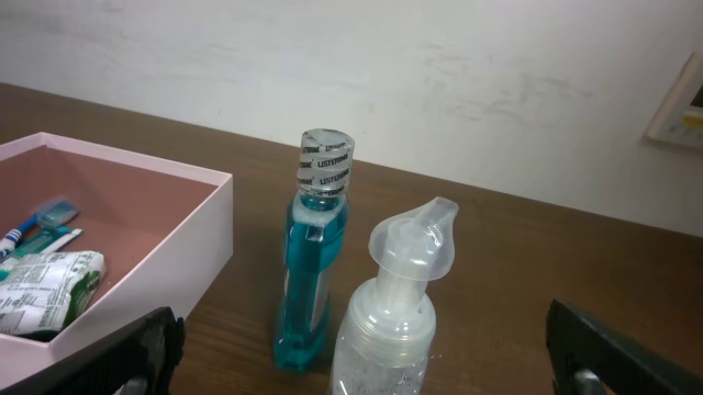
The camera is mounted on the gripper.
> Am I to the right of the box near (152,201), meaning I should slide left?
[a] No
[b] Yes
b
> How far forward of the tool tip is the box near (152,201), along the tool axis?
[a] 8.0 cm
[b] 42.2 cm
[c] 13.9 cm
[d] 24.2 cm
d
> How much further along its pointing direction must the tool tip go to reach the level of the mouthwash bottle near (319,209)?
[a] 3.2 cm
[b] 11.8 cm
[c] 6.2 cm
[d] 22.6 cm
b
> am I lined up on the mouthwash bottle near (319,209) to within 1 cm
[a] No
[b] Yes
a
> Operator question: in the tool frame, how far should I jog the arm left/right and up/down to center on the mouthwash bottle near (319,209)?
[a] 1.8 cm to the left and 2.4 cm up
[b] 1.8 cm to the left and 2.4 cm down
b
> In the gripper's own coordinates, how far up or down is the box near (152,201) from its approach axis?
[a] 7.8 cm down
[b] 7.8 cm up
a
